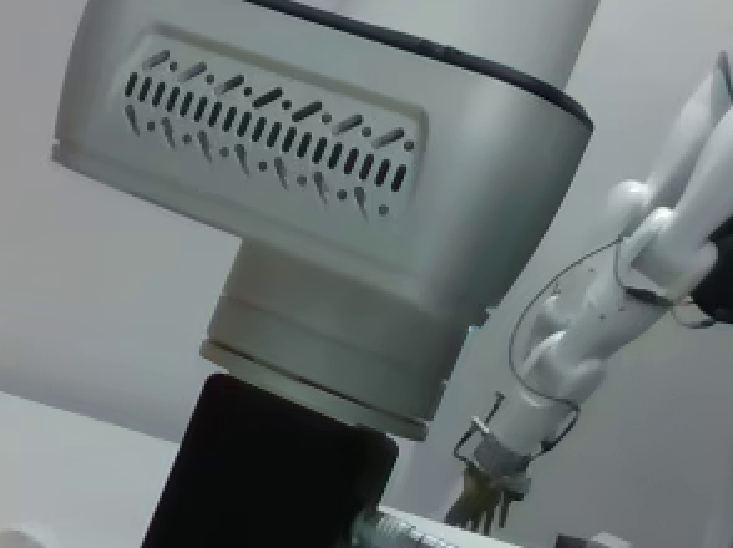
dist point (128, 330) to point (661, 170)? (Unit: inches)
60 in.
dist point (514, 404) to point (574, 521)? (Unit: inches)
24 in.
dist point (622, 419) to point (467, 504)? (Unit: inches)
20 in.
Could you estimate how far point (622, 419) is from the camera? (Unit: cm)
260 cm.
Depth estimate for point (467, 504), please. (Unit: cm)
218 cm.
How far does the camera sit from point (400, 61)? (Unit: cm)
32 cm.
